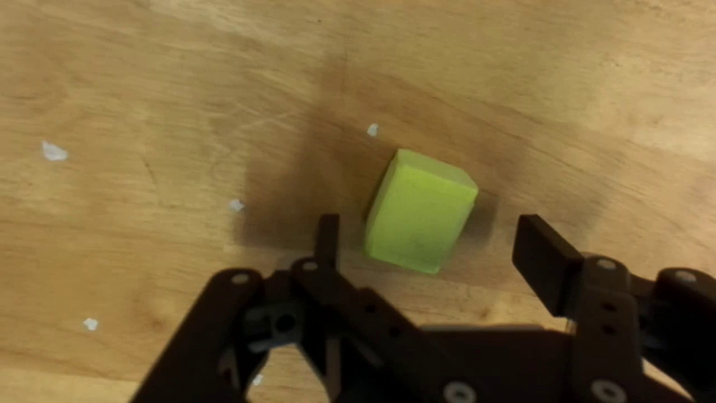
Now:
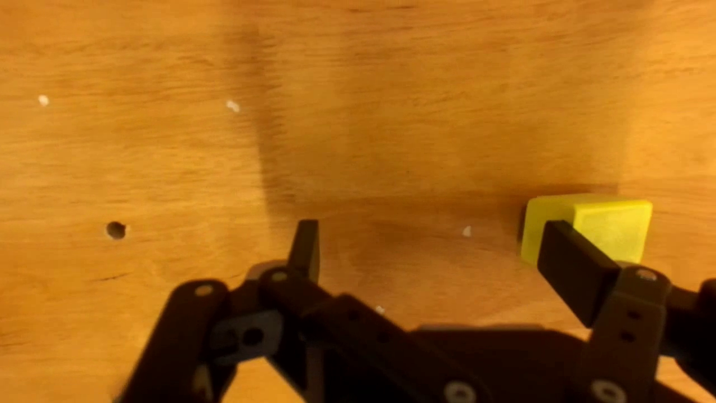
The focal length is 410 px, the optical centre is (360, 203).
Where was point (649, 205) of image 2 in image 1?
moved
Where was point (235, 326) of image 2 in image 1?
on the gripper
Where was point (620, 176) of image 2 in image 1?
[553, 112]
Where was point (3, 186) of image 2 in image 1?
out of view
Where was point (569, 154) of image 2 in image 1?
[511, 66]
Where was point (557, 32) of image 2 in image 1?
out of view
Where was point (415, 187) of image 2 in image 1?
[324, 44]
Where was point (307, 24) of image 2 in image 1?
out of view
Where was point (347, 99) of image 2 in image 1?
out of view
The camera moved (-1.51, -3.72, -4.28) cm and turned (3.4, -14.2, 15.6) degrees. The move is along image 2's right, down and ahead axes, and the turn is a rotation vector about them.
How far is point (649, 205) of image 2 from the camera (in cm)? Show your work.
Same point in image 1: it moved, so can't triangulate
Depth ~ 15.9 cm
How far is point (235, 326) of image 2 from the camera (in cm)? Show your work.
Same point in image 1: it moves with the camera, so can't triangulate
Depth ~ 10.9 cm
